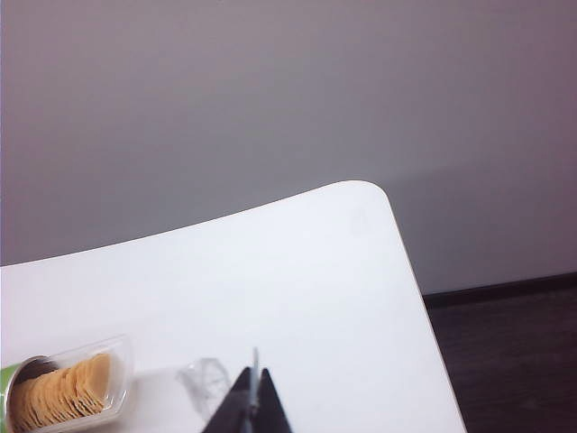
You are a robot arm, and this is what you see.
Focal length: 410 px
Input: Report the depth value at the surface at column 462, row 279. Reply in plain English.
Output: Around 111.8 centimetres.
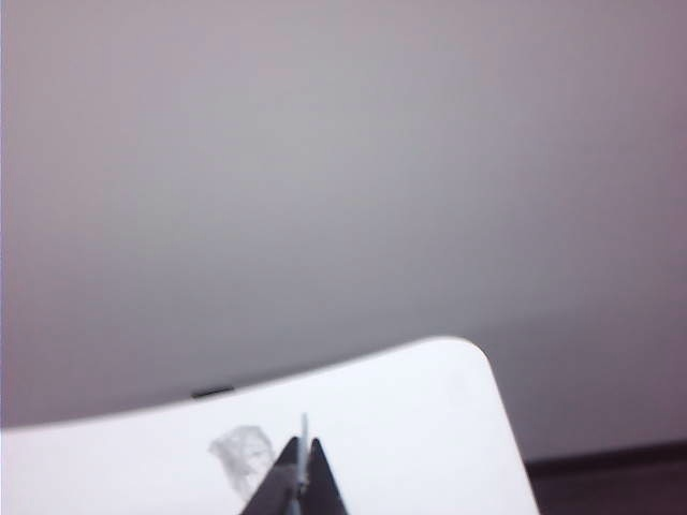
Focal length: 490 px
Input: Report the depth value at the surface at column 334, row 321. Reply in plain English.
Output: Around 90.8 centimetres.
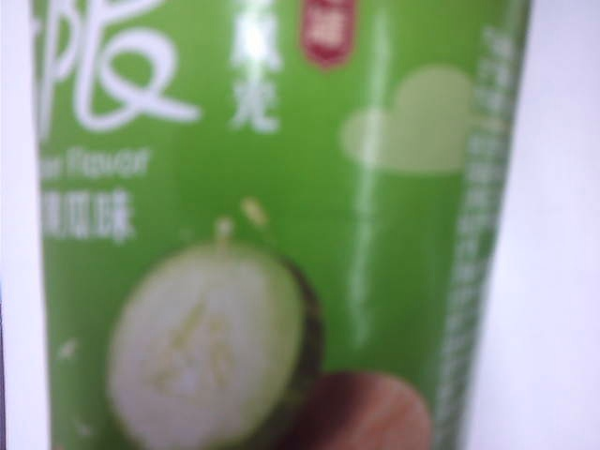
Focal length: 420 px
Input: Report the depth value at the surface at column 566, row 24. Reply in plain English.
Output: Around 25.4 centimetres.
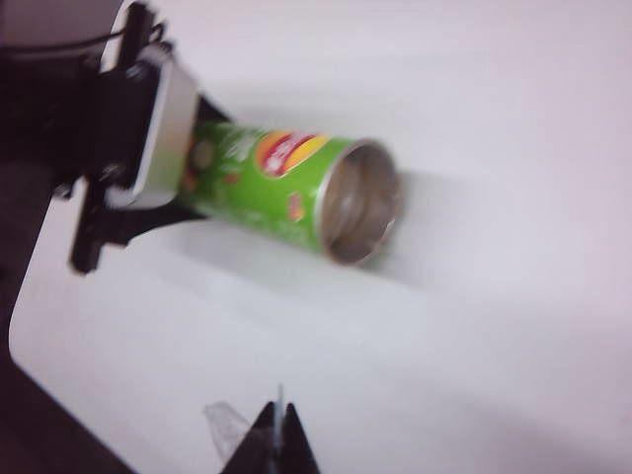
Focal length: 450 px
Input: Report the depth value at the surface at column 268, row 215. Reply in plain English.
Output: Around 23.6 centimetres.
